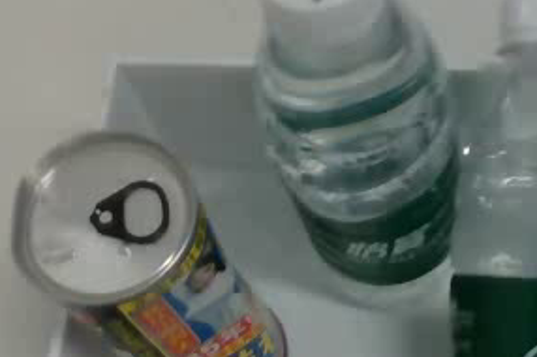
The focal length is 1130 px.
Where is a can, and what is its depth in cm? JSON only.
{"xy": [153, 303], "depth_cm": 32.4}
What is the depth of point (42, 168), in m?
0.32
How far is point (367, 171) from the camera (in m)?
0.33
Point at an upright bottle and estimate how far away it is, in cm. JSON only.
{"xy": [361, 124], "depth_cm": 30.7}
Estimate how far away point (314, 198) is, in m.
0.34
